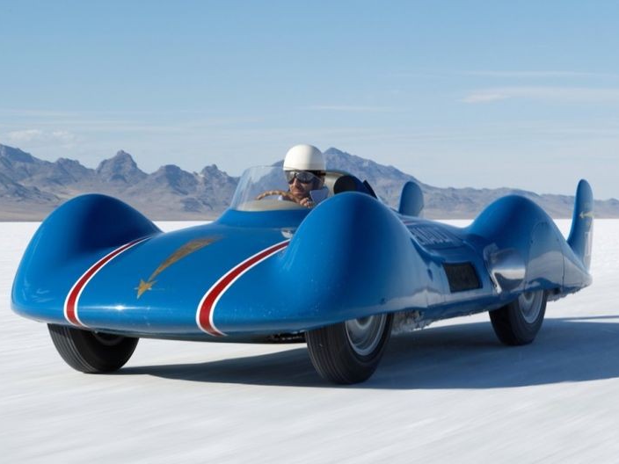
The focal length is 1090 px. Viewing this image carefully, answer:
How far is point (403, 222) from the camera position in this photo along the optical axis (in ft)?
25.1

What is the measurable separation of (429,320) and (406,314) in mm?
319

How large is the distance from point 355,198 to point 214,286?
109 cm

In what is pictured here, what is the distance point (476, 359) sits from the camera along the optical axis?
8.29 m

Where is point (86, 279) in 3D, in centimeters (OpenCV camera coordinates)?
(-146, 31, 712)

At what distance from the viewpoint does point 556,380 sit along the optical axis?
7.13 meters

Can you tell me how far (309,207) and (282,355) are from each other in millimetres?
1289

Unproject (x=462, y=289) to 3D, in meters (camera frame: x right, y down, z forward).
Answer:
(1.14, 0.43, 8.14)

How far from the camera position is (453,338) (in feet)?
32.2

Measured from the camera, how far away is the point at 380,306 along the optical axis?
21.8ft

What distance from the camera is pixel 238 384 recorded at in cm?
700

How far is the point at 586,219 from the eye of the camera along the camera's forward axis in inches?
472

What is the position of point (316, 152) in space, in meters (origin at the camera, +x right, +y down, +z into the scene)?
(0.06, -0.62, 8.52)

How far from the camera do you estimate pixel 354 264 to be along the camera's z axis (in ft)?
21.5

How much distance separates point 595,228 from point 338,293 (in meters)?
62.7

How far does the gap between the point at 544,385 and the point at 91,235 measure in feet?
10.9

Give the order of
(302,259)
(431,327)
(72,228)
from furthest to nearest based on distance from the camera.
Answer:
(431,327)
(72,228)
(302,259)

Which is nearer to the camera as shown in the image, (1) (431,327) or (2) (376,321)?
(2) (376,321)

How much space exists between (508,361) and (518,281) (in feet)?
3.50

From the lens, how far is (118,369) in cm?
787

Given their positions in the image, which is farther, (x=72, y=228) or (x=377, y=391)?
(x=72, y=228)

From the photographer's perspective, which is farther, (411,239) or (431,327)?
(431,327)

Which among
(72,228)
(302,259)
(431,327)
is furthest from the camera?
(431,327)
